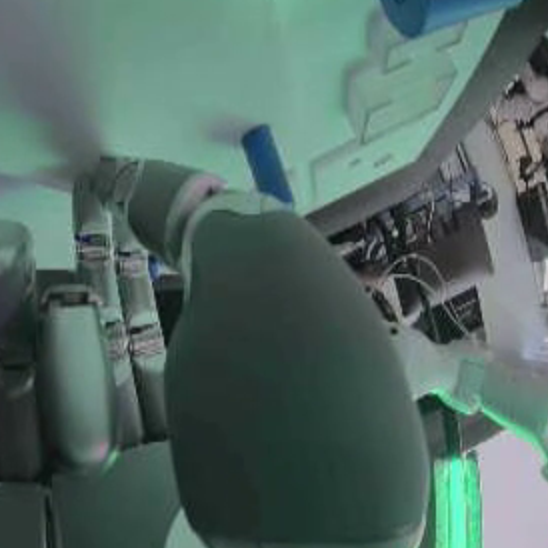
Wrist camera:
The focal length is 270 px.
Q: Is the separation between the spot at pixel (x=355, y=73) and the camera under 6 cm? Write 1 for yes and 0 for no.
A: 0
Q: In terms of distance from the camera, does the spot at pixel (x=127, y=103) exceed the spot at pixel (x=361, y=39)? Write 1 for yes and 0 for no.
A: 0
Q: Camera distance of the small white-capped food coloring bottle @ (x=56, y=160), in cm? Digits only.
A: Not visible
